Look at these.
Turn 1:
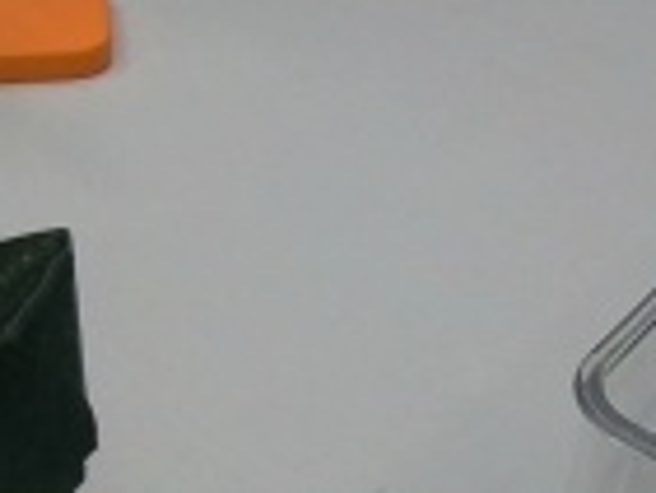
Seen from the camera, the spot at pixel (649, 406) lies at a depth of 15.7 cm.
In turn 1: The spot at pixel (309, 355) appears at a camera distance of 24.5 cm.
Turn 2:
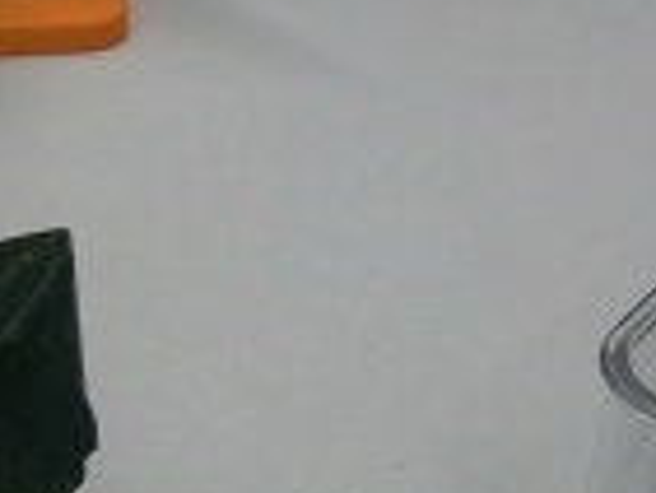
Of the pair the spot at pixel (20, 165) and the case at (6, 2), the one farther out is the case at (6, 2).
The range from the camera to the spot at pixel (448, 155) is 30.6 cm.
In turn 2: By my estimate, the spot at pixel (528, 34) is 37.5 cm from the camera.
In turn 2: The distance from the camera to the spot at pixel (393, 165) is 30.0 cm.
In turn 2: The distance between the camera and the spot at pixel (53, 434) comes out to 8.6 cm.
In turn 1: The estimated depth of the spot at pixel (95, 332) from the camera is 25.0 cm.
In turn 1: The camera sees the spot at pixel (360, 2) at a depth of 42.2 cm.
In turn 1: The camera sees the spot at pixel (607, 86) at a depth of 36.7 cm.
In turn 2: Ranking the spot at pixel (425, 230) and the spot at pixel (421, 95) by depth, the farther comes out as the spot at pixel (421, 95).
